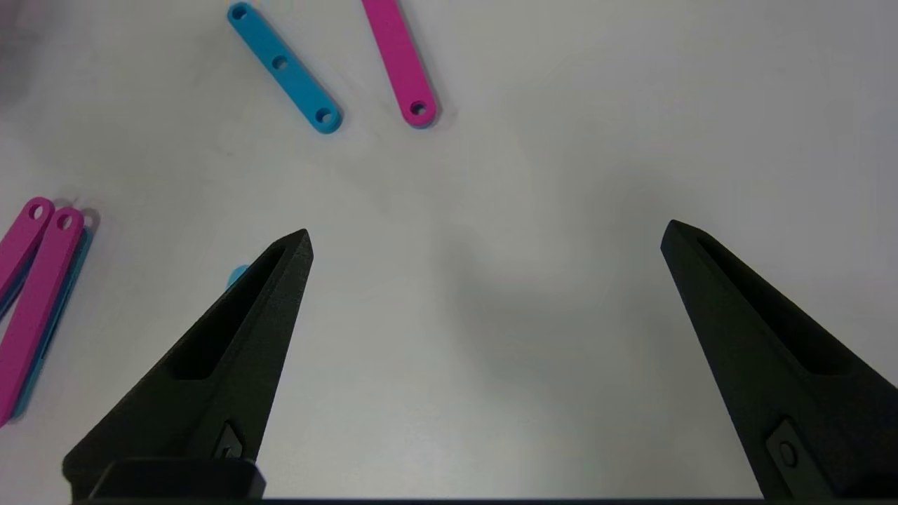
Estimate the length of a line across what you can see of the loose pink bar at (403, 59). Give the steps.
Physical size ≈ 2.1 cm
Edges: (385, 67), (419, 54)
Apparent size = √((419 − 385)² + (67 − 54)²) = 36 px
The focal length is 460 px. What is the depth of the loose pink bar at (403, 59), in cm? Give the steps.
Depth = focal length × physical size / apparent size = 460 × 2.1 / 36 = 26.8 cm
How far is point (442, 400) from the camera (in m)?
0.231
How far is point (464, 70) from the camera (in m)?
0.273
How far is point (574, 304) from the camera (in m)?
0.234
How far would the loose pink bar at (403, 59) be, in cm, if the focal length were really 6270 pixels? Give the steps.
Depth = focal length × physical size / apparent size = 6270 × 2.1 / 36 = 365.8 cm
